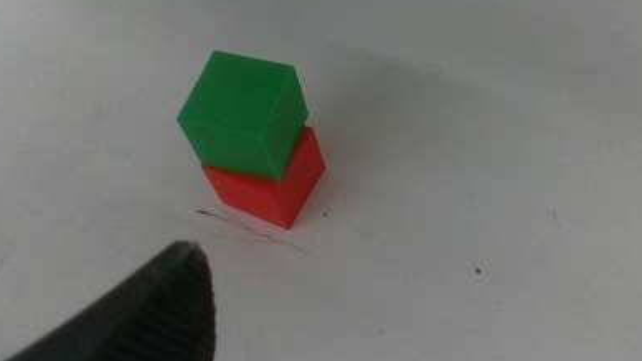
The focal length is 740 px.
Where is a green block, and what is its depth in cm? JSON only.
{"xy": [243, 112], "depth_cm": 40.6}
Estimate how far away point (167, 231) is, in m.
0.48
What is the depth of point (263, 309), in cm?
44.8
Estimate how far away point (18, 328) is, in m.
0.45
